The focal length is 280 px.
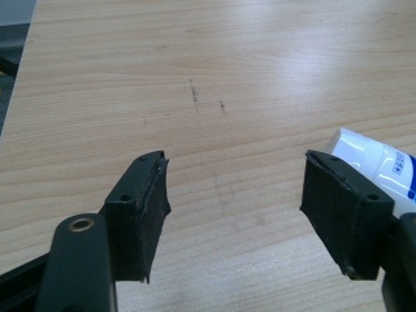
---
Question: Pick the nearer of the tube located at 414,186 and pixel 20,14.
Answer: From the camera's viewpoint, the closer of the tube located at 414,186 and pixel 20,14 is the tube located at 414,186.

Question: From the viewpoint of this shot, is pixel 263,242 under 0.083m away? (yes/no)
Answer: No

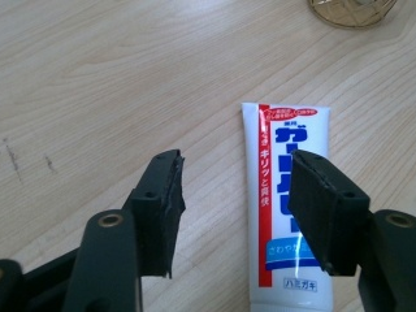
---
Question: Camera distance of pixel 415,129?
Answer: The camera depth at pixel 415,129 is 0.199m.

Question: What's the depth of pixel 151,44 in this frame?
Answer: In camera coordinates, pixel 151,44 has a depth of 0.236m.

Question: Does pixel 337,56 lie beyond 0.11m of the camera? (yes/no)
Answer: Yes

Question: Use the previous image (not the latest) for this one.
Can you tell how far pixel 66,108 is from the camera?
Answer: The camera sees pixel 66,108 at a depth of 0.227m.

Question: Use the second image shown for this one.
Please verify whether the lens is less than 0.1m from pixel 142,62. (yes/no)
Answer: No

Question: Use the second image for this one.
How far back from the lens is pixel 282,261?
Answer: Pixel 282,261 has a depth from the camera of 0.150m.

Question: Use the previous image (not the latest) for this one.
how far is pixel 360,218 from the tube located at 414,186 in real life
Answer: From the tube located at 414,186 to pixel 360,218 it is 0.106m.

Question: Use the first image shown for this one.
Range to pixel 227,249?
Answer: Along the camera's viewing axis, pixel 227,249 is 0.163m out.

